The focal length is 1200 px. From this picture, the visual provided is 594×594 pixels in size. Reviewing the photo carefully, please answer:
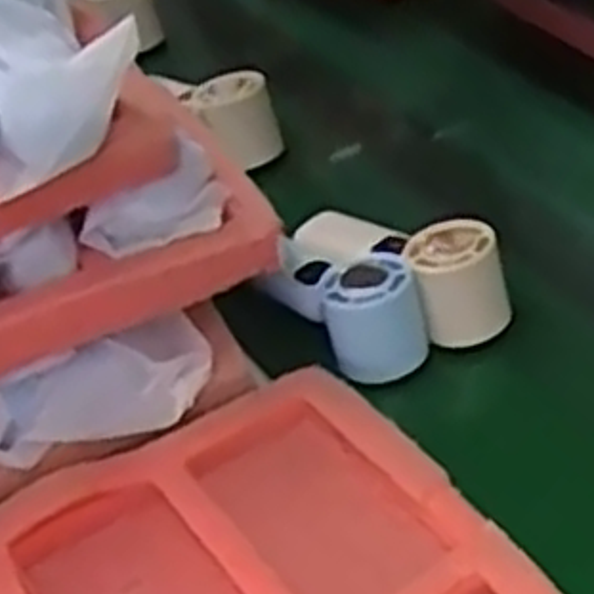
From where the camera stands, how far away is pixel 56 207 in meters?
0.593

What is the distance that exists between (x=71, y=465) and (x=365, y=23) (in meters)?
0.951

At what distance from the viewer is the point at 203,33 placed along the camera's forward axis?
172.6cm

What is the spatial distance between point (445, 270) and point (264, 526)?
0.180 metres

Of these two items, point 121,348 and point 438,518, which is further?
point 121,348

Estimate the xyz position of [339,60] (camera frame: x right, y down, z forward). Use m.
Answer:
(0.053, -0.298, 1.511)

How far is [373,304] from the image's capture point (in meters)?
0.671

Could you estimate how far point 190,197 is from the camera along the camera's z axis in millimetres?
633

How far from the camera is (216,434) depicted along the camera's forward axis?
641mm

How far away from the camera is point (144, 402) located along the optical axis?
2.110 feet

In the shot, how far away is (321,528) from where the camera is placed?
1.992 ft

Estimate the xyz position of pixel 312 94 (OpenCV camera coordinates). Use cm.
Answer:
(2.1, -26.0, 154.6)

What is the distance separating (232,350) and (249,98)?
249 mm

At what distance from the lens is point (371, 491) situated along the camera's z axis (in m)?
0.618

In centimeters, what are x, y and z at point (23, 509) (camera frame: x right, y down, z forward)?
(-13.2, 10.3, 61.1)

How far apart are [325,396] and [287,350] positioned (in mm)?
48

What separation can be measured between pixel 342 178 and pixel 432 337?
698mm

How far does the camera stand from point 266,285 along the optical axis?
0.679 meters

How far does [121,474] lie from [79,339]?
7.2 centimetres
